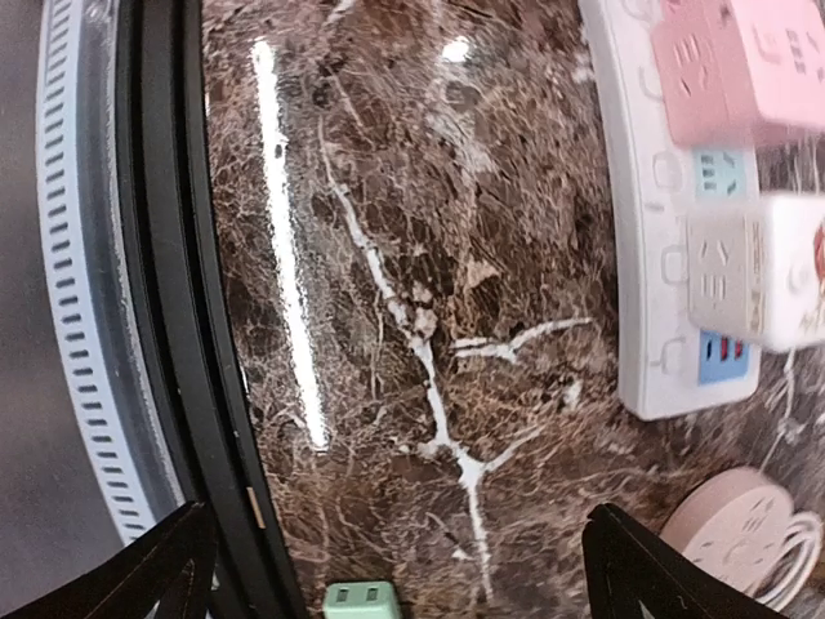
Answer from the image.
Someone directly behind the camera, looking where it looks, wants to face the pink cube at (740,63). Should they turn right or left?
right

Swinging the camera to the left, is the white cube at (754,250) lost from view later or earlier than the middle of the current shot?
earlier

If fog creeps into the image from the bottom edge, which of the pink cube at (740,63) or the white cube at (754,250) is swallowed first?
the white cube

